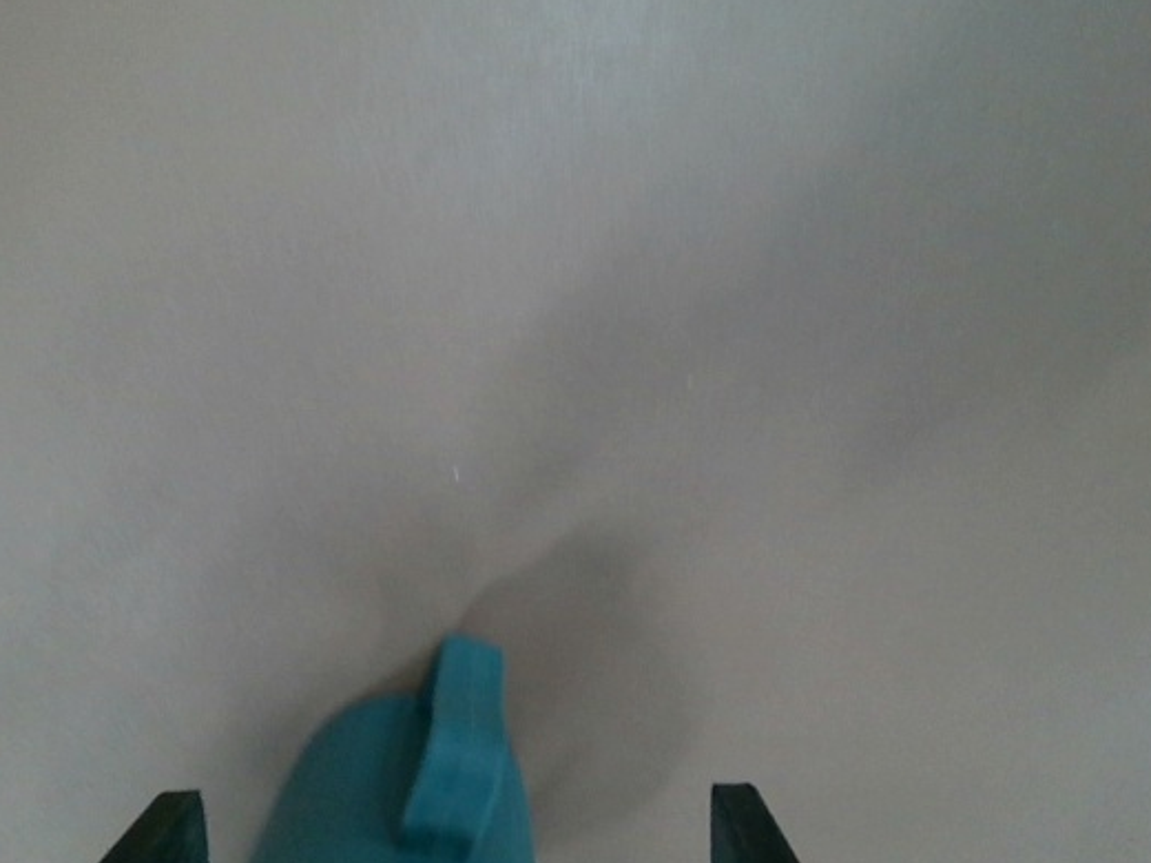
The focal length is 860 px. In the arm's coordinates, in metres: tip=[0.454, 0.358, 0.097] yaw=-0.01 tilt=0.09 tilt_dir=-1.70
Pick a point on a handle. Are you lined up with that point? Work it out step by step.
Handle: pixel (454, 791)
Spot straight below the gripper: (464, 767)
Offset right in the picture ~ -0.002 m
Offset up in the picture ~ -0.004 m
Picture right, in the arm's axes = (cos(yaw), sin(yaw)) = (cos(-0.01), sin(-0.01)) = (1.000, -0.010)
Picture up, in the arm's axes = (-sin(yaw), cos(yaw)) = (0.010, 1.000)
Move = offset right * picture right + offset up * picture up = -0.002 * (1.000, -0.010) + (-0.004) * (0.010, 1.000) = (-0.002, -0.004) m
Target = tip + move = (0.454, 0.358) + (-0.002, -0.004) = (0.452, 0.354) m
Distance to move = sqrt((-0.002)**2 + (-0.004)**2) = 0.004 m
Lined up (within 0.02 m)? 0.004 < 0.02, so yes
